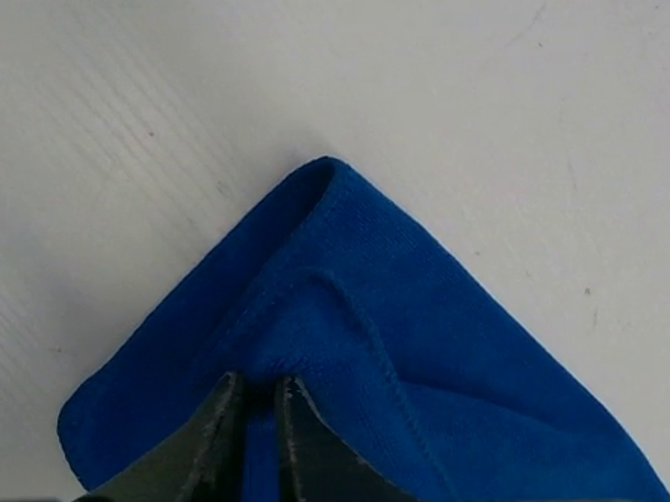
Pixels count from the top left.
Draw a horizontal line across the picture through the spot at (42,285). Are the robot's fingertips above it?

no

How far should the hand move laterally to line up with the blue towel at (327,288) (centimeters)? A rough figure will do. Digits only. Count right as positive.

2

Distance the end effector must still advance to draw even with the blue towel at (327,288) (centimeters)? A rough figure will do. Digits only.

4

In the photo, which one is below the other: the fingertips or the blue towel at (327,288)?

the fingertips

